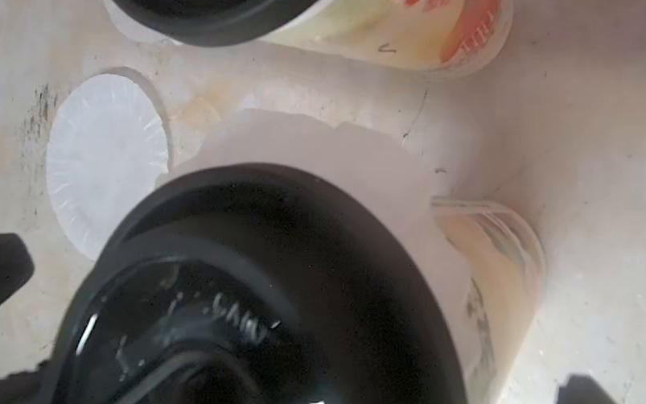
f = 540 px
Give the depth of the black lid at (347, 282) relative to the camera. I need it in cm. 9.3 centimetres
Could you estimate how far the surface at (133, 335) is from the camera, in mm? 111 millimetres
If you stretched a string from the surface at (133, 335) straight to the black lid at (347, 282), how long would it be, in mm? 45 millimetres
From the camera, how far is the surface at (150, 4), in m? 0.123 metres
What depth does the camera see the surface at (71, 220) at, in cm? 41.5 centimetres
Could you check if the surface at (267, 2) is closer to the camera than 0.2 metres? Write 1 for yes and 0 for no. 1
